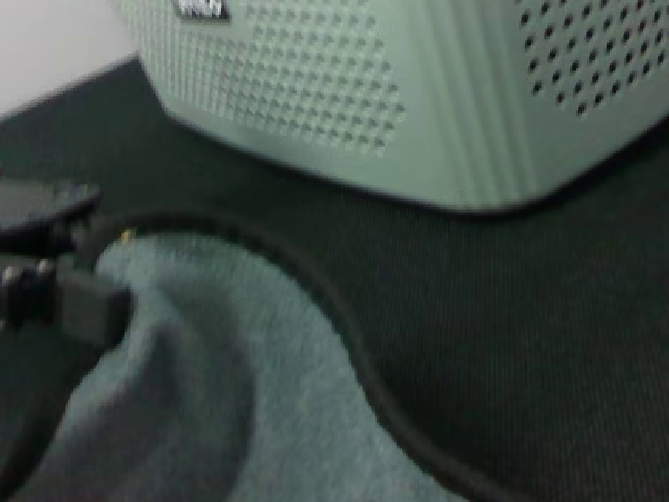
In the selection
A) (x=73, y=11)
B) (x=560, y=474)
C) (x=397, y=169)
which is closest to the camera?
(x=560, y=474)

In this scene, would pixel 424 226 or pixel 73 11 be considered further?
pixel 73 11

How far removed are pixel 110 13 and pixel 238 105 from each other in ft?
1.16

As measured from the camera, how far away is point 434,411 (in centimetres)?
35.2

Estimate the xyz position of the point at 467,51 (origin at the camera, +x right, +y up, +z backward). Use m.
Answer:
(0.056, 0.084, -0.389)

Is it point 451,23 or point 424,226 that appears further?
point 424,226

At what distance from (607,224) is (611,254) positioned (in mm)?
24

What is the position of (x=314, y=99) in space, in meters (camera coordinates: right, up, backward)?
(-0.010, 0.076, -0.464)

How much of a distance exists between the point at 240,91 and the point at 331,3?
0.418ft

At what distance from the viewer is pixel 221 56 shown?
1.695 feet

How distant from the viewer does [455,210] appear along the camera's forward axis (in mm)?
469

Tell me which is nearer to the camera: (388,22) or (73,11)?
(388,22)

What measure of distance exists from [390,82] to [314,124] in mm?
72

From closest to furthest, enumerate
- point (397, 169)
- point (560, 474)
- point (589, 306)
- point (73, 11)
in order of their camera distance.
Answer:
point (560, 474), point (589, 306), point (397, 169), point (73, 11)

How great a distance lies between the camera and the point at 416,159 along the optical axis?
44.2 centimetres

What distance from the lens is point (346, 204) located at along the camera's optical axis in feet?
1.67

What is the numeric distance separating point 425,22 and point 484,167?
78 millimetres

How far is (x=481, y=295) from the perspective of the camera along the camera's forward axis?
404 mm

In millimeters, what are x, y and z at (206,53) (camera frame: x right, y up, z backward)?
(-72, 112, -529)

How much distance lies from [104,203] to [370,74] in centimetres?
25.2

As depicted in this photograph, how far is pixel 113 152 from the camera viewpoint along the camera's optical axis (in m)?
0.69

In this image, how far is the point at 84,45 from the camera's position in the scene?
0.83 m

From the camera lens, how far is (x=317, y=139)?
0.49m
